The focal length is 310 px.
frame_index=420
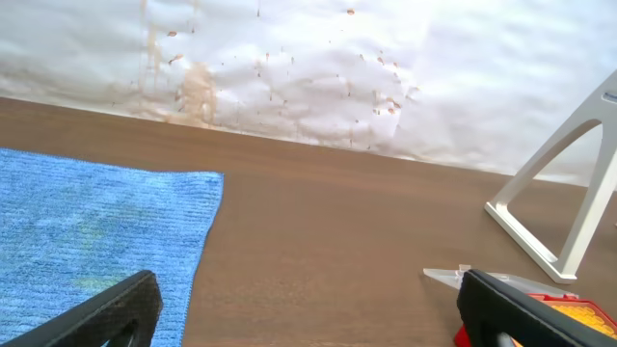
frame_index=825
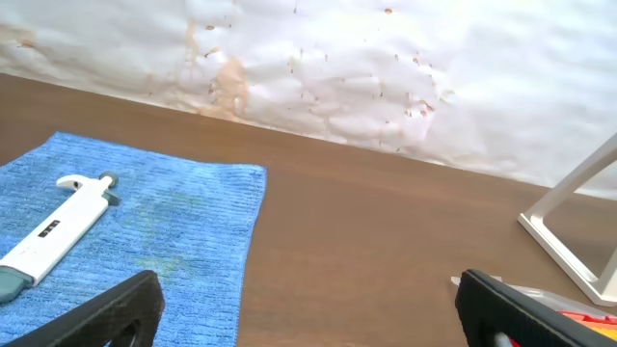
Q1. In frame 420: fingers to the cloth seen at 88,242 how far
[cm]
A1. I'd put it at 29.8 centimeters.

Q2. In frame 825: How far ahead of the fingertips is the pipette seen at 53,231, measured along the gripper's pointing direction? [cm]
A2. About 13.5 centimeters, forward only.

